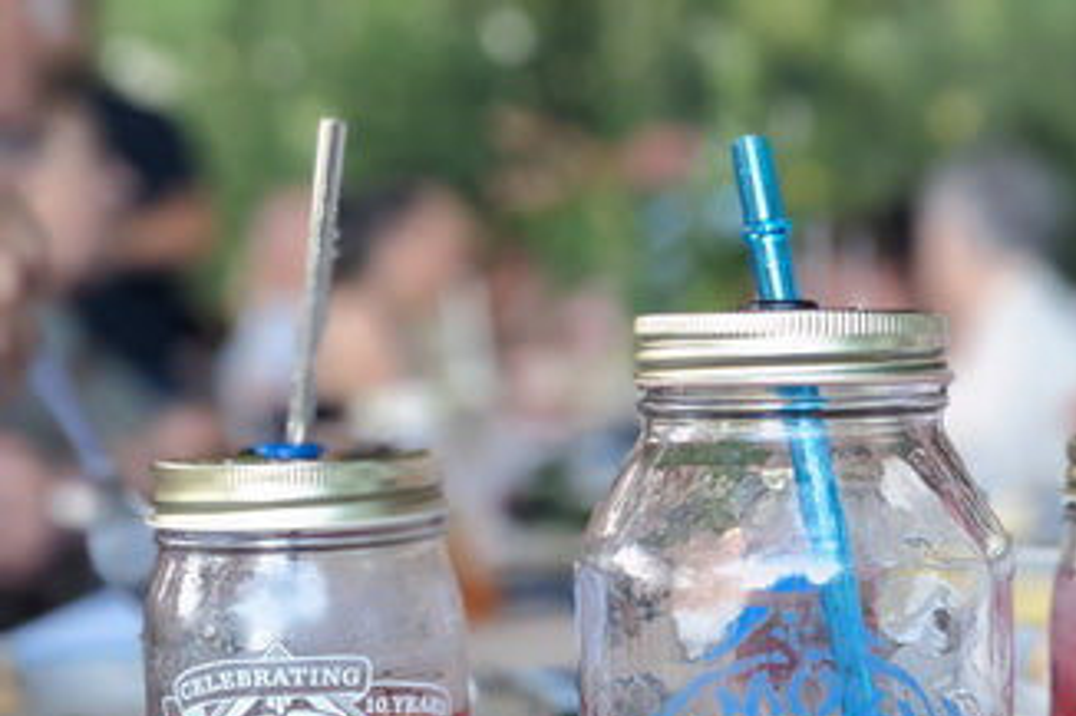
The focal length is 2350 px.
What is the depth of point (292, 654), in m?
0.559
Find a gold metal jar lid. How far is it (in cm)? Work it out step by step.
Position in the image: (790, 348)
Edge pixels: (635, 348), (945, 344)
Span in the image = sqrt((945 - 635)**2 + (348 - 344)**2) = 310 px
Physical span ~ 6.8 cm
Distance = focal length * physical span / span in the image = 2350 * 6.8 / 310 = 51.5 cm
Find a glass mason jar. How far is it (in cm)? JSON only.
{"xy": [797, 714], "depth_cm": 52.0}
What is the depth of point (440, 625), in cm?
59.3
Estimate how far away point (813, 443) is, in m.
0.526
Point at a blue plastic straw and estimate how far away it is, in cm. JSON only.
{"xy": [853, 631], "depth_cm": 52.0}
